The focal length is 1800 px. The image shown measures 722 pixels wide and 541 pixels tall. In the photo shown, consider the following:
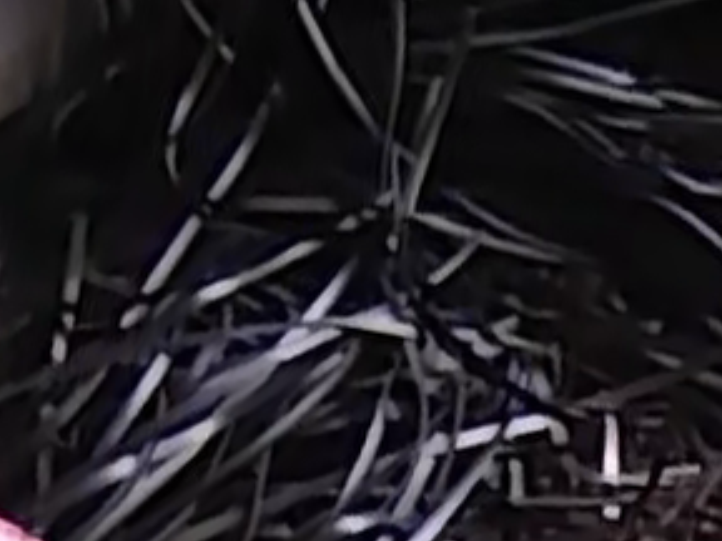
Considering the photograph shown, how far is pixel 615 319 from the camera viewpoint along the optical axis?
3.778ft

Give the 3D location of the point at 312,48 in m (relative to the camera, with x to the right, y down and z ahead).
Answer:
(-0.034, -0.157, 1.278)

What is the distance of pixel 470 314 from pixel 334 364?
0.101 m

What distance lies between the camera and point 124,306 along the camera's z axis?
3.797ft

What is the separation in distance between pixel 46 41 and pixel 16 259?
21.4 centimetres

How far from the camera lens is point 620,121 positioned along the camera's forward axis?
1.226m

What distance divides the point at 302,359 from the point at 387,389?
54 millimetres

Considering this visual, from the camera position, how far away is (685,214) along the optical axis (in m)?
1.157

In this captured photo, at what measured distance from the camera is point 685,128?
48.08 inches

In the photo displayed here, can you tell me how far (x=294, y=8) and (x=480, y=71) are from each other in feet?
0.459

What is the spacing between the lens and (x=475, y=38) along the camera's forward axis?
1.289 m

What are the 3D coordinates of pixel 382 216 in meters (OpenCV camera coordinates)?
(0.014, -0.036, 1.196)

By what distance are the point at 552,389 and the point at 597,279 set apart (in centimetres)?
10.0

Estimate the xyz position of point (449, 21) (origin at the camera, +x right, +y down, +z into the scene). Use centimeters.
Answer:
(6.4, -17.9, 129.2)

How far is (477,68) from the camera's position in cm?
125.7

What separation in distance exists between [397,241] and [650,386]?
202 millimetres

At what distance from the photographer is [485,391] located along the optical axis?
3.601 ft

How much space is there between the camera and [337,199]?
120.0 cm
